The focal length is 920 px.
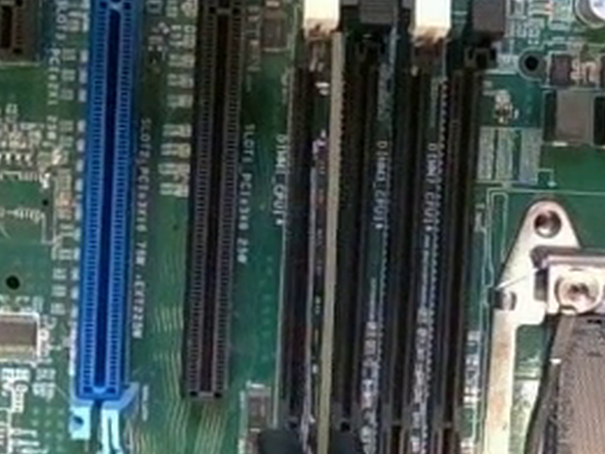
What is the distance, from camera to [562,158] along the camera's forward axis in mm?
188

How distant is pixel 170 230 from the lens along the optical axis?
183 millimetres

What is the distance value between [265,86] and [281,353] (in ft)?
0.18

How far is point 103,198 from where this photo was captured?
0.17m

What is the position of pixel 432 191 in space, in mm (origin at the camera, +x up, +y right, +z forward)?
(7, 26, 185)

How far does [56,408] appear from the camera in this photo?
0.18 meters

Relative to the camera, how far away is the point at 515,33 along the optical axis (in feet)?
0.61

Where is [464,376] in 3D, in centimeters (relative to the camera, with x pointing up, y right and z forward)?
(-3.0, 3.3, 18.9)

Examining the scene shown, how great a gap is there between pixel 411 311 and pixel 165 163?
57 millimetres

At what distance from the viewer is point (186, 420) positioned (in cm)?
18.6

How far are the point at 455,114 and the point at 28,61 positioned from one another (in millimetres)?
84

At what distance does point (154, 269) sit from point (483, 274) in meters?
0.07

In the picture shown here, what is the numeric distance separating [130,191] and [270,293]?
0.114 ft

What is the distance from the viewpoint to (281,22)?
7.12 inches

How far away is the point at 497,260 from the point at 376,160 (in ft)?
0.10

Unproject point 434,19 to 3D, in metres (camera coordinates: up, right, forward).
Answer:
(0.037, 0.023, 0.164)

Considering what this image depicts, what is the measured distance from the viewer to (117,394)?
0.17 metres

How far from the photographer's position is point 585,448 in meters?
0.19
